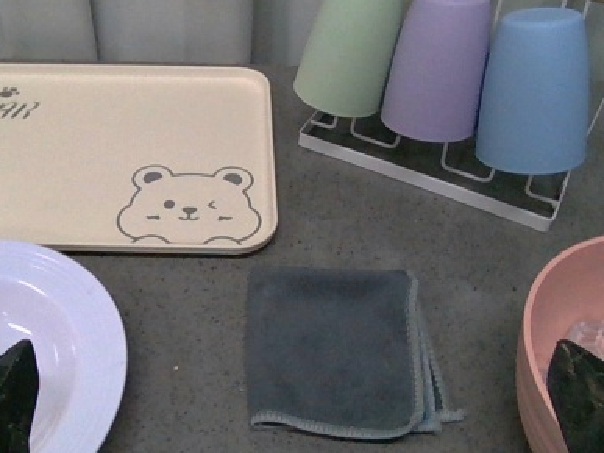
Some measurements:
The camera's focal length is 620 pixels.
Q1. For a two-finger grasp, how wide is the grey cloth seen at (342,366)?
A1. 12.2 cm

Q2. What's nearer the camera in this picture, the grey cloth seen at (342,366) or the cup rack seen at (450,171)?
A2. the grey cloth

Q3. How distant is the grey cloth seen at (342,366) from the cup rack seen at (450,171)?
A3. 23.7 cm

